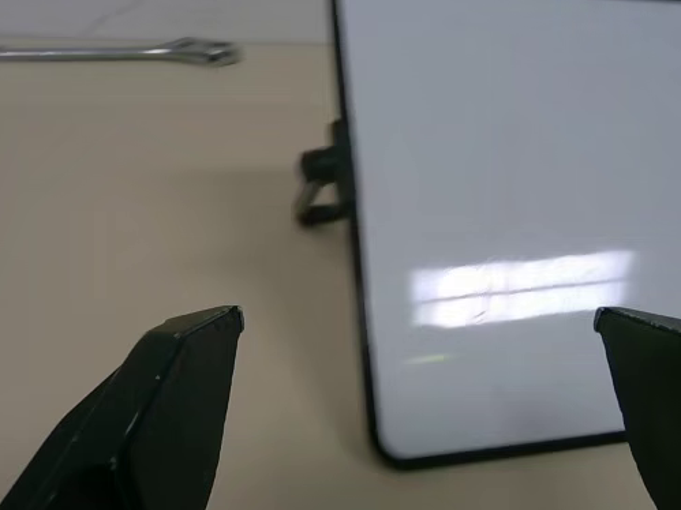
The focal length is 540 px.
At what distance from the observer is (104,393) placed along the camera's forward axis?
6.9 cm

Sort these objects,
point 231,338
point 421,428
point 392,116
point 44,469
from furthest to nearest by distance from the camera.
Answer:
point 392,116 → point 421,428 → point 231,338 → point 44,469

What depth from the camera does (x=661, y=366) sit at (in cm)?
7.9

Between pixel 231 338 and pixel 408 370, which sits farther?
pixel 408 370

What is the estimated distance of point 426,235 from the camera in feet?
0.641

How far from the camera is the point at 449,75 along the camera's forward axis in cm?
22.1

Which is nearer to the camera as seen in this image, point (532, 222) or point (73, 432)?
point (73, 432)

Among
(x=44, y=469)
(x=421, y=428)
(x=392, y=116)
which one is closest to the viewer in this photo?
(x=44, y=469)

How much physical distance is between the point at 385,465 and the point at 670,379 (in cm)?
11.7

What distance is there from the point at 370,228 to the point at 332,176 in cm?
2.3

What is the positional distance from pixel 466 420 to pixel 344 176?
3.67 inches

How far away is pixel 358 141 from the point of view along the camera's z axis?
204 millimetres

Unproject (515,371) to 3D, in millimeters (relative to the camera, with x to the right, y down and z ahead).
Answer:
(60, 40, 181)

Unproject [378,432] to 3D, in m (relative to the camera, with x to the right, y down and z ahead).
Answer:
(0.012, 0.058, 0.173)

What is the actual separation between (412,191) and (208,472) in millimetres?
139

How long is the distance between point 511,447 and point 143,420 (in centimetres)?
14.1

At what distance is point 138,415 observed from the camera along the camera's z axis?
6.5cm

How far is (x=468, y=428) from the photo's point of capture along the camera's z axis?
0.572 ft

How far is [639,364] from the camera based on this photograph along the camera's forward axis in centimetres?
8.6

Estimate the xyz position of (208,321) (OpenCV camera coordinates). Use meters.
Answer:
(-0.021, 0.011, 0.089)

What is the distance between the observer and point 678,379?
2.92 inches
